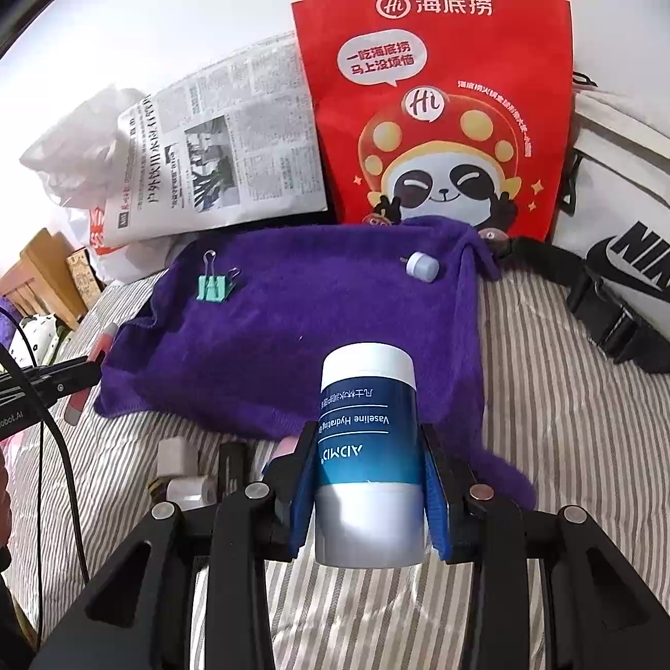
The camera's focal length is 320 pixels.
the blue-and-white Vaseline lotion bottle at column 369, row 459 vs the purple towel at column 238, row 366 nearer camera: the blue-and-white Vaseline lotion bottle
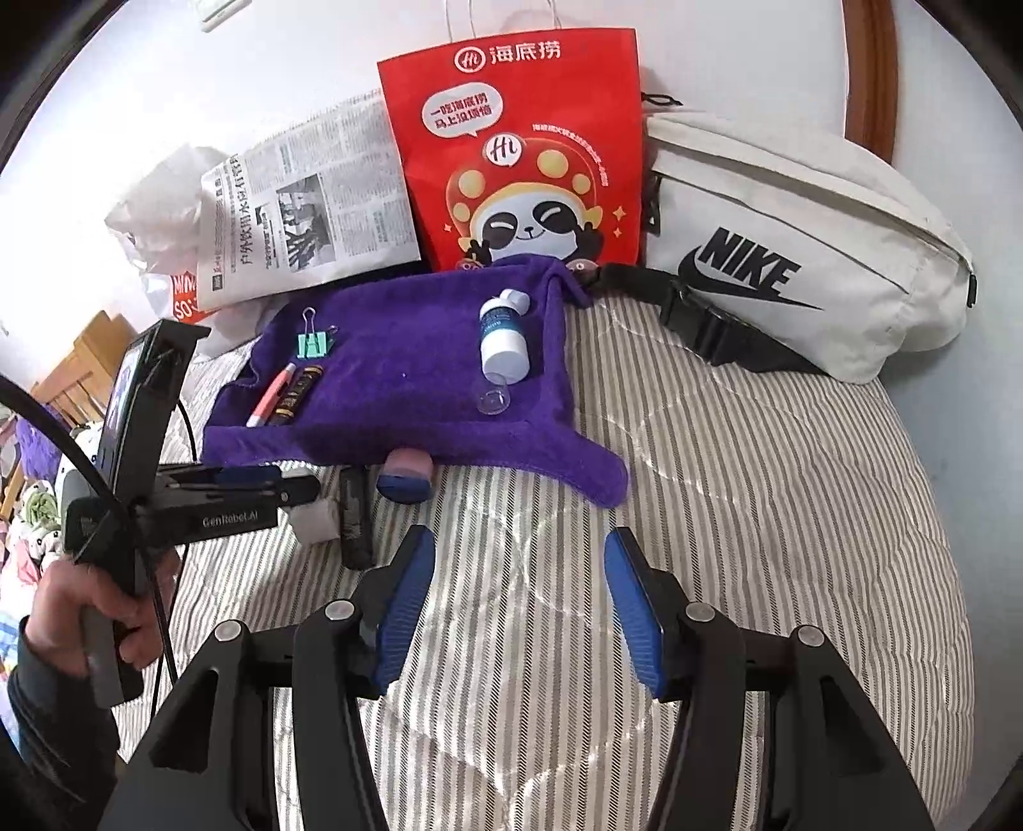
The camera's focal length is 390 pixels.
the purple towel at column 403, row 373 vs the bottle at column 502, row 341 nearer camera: the bottle
